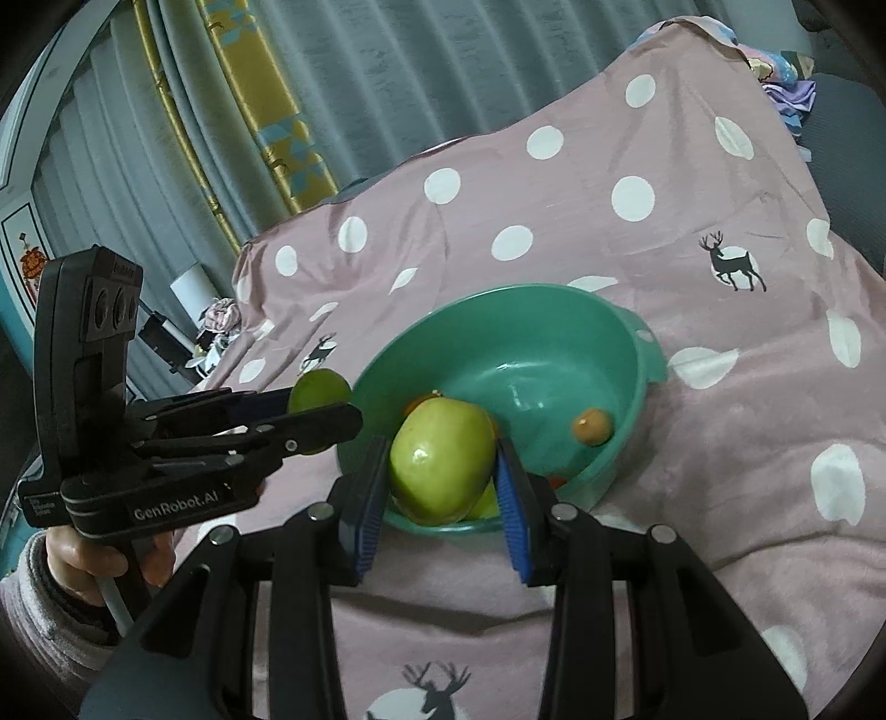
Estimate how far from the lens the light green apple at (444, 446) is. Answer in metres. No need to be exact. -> Roughly 0.10m.
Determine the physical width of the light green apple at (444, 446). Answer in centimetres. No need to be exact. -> About 3cm, judging by the image.
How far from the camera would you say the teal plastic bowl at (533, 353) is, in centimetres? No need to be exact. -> Its depth is about 29cm.
